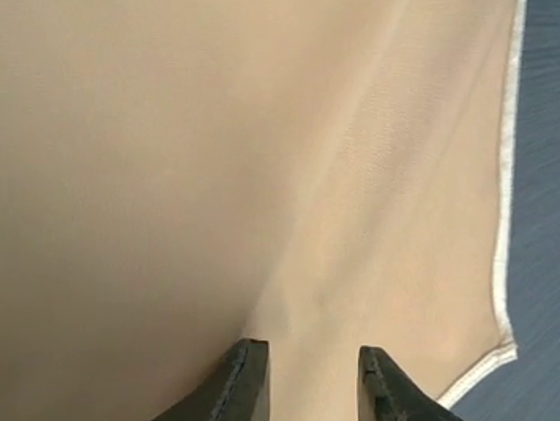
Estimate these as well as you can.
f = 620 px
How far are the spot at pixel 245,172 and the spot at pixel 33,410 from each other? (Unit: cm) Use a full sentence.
The segment joining the spot at pixel 245,172 and the spot at pixel 33,410 has a length of 7 cm.

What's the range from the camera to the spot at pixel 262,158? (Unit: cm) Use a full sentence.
The estimated depth of the spot at pixel 262,158 from the camera is 15 cm.

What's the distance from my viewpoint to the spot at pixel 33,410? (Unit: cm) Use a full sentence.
The spot at pixel 33,410 appears at a camera distance of 12 cm.

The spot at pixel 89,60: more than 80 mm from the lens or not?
yes

